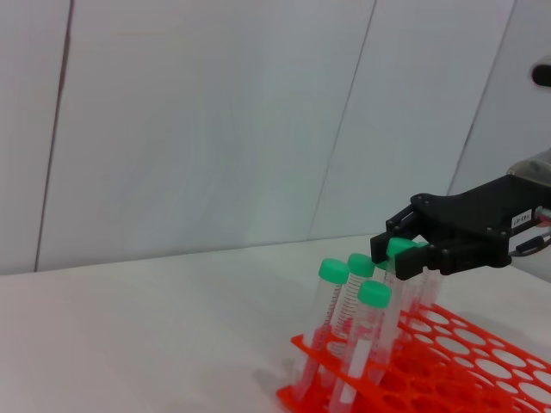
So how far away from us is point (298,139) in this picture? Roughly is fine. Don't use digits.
Six hundred eighty-three millimetres.

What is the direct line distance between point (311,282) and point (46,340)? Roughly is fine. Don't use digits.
Three hundred twenty-two millimetres.

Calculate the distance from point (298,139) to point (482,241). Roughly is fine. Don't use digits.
Three hundred fifty-five millimetres.

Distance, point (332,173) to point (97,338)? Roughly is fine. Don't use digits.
Four hundred thirty-five millimetres.

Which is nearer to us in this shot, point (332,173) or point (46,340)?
Point (46,340).

